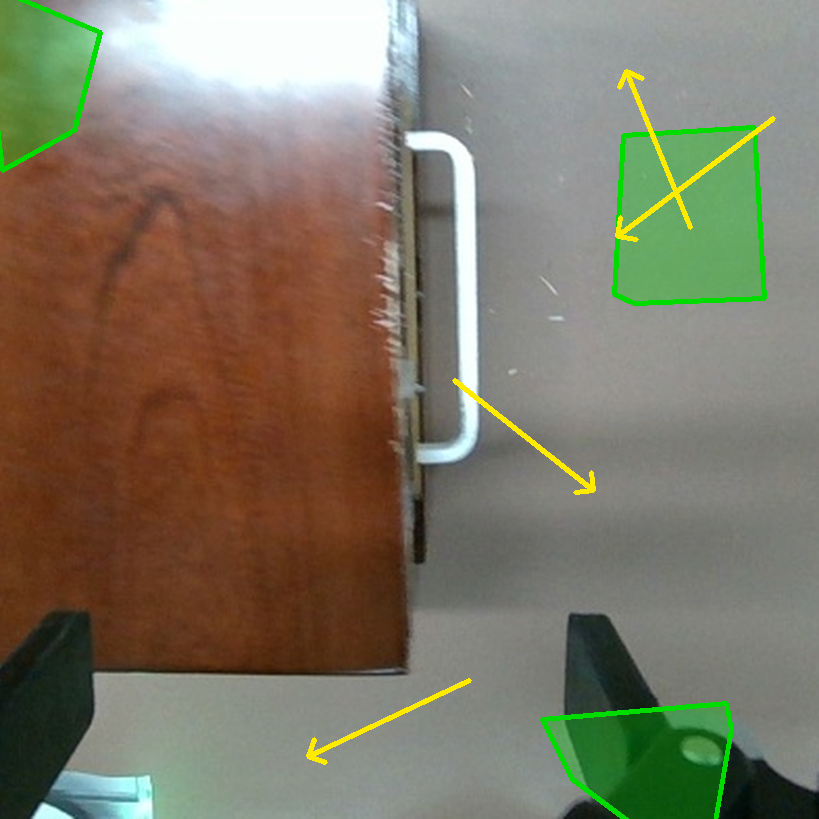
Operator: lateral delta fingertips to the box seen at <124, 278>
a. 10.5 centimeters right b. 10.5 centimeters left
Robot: b
